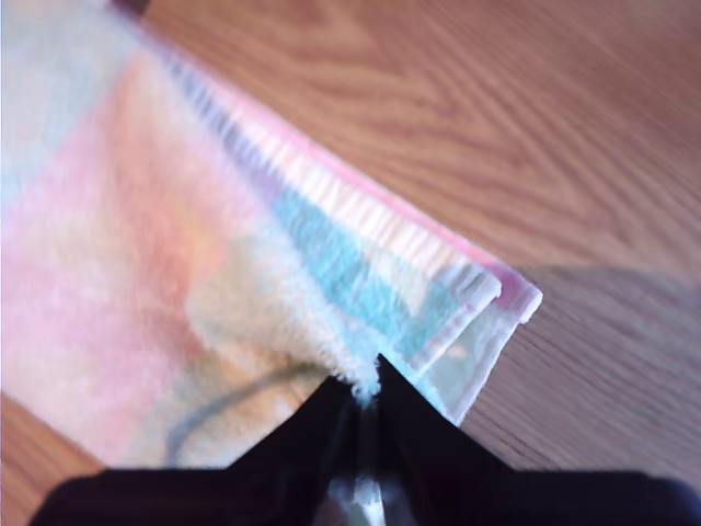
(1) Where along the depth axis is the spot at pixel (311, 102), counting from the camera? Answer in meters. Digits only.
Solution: 0.185
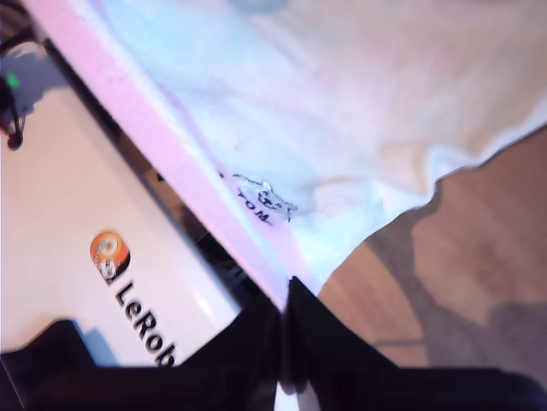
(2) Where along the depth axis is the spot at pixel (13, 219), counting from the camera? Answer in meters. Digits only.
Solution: 0.381
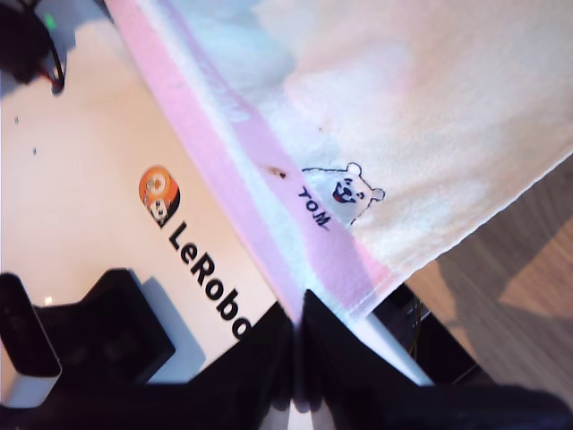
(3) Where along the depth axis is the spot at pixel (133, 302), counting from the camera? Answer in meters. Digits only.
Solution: 0.308
